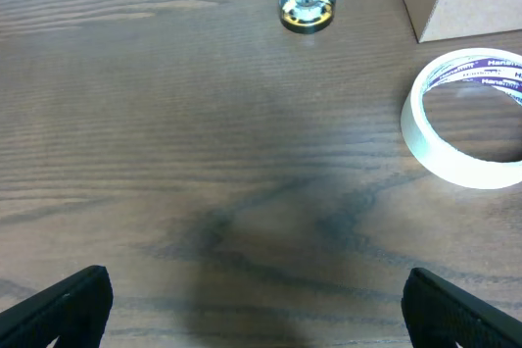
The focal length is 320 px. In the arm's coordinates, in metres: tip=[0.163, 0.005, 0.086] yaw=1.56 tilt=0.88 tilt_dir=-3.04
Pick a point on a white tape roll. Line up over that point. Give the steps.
White tape roll: at (494, 68)
Spot straight below the gripper: (274, 298)
Offset right in the image ≈ 0.150 m
Offset up in the image ≈ 0.140 m
Image right, in the arm's axes = (cos(yaw), sin(yaw)) = (cos(1.56), sin(1.56)) = (0.011, 1.000)
Image up, in the arm's axes = (-sin(yaw), cos(yaw)) = (-1.000, 0.011)
Move = offset right · image right + offset up · image up = 0.150 · (0.011, 1.000) + 0.140 · (-1.000, 0.011) = (-0.138, 0.152) m
Goal = tip + move = (0.163, 0.005) + (-0.138, 0.152) = (0.025, 0.157) m
Distance to move = √((-0.138)² + 0.152²) = 0.205 m
Lined up before the move (within 0.02 m)? 0.205 ≥ 0.02, so no
